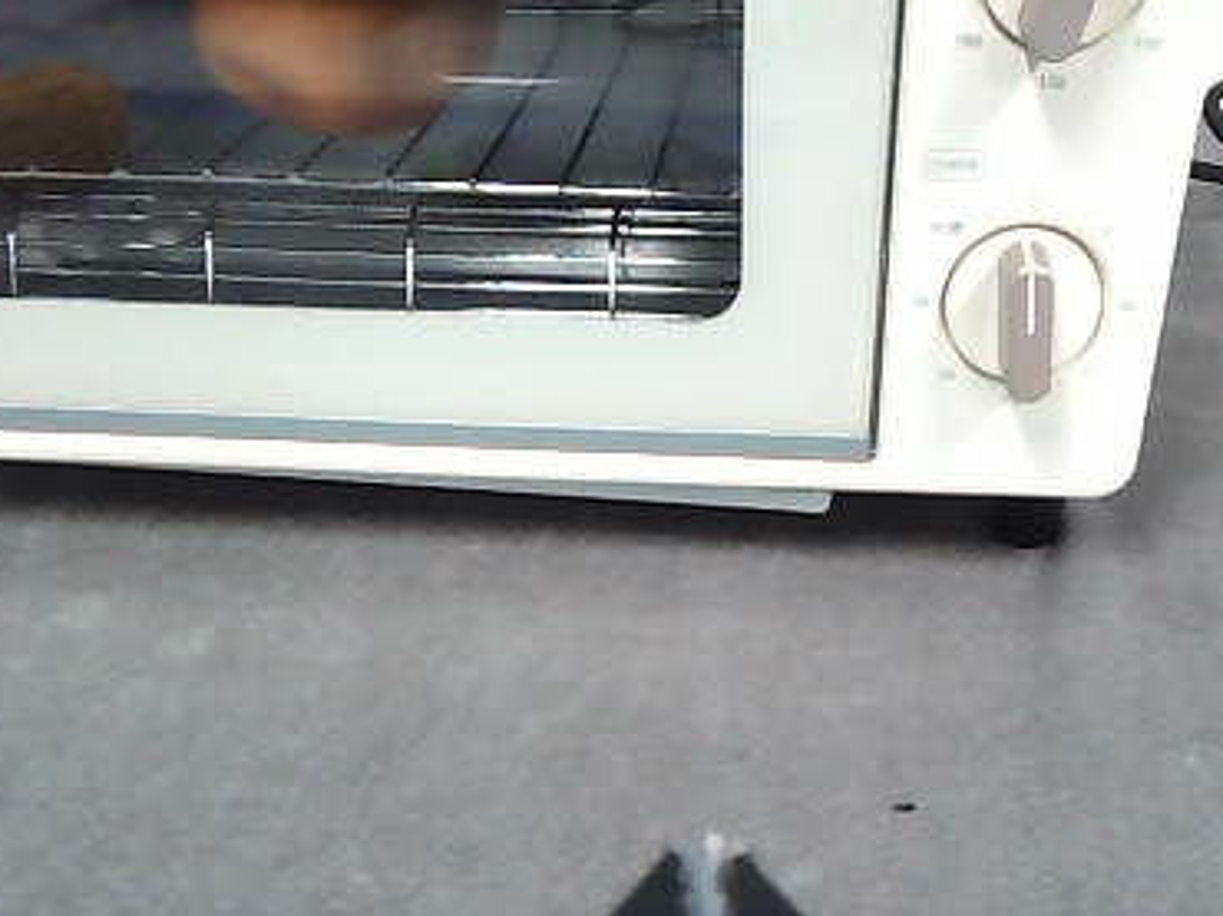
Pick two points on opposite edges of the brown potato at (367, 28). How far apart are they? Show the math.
True size ≈ 6.6 cm
Endpoints: (196, 28), (497, 28)
Size in the image = 497 - 196 = 301 px
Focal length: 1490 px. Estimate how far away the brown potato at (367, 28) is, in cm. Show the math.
Distance from the camera = focal length * true size / size in the image = 1490 * 6.6 / 301 = 32.7 cm
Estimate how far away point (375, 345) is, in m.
0.37
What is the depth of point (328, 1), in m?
0.33
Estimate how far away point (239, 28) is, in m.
0.33
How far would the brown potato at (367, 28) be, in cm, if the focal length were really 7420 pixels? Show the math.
Distance from the camera = focal length * true size / size in the image = 7420 * 6.6 / 301 = 162.7 cm
